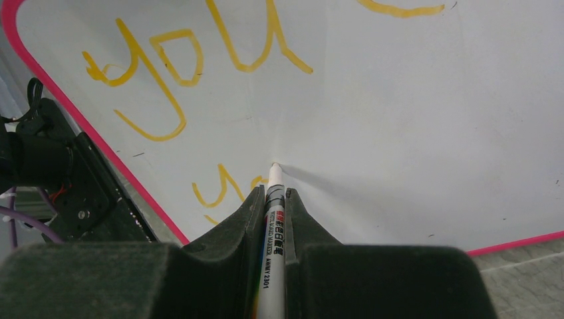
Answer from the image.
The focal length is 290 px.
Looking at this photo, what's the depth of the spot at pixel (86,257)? Estimated at 3.3 cm.
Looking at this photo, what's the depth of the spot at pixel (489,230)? Estimated at 21.8 cm.
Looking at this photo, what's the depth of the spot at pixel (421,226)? Estimated at 21.7 cm.
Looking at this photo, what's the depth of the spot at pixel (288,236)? Estimated at 8.5 cm.
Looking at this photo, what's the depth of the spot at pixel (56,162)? Estimated at 35.0 cm.
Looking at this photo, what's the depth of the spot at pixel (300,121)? Estimated at 17.4 cm.
